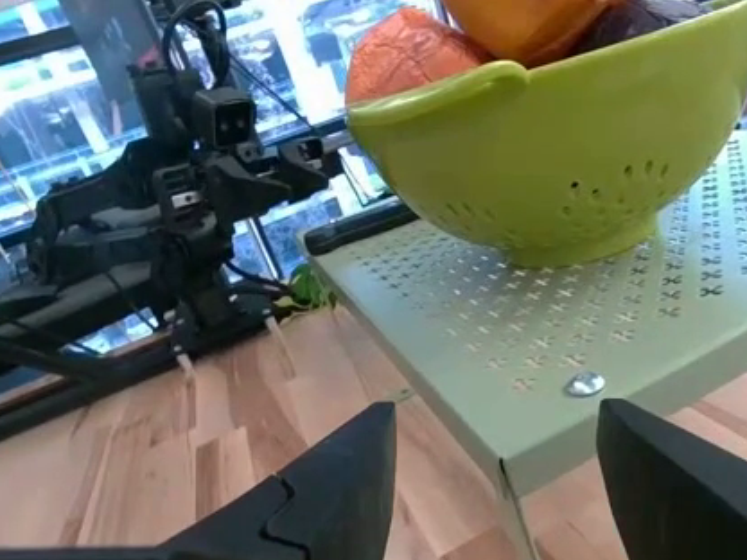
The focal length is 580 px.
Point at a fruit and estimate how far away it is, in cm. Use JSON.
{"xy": [492, 26], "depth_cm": 17.2}
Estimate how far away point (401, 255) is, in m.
0.290
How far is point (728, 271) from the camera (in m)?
0.175
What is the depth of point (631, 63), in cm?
14.7
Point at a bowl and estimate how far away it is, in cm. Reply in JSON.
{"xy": [586, 131], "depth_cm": 15.6}
